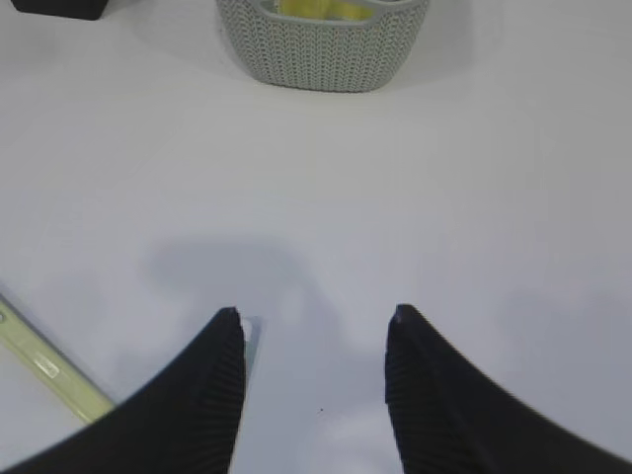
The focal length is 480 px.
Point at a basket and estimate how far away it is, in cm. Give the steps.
Location: (290, 51)
Opposite edges: (233, 45), (411, 45)
Apparent size = 411 − 233 = 178 px
Actual size ≈ 12.8 cm
Distance from the camera = focal length × actual size / apparent size = 480 × 12.8 / 178 = 34.5 cm
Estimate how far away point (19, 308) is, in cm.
29.3
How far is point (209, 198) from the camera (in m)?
0.33
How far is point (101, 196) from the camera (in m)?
0.33
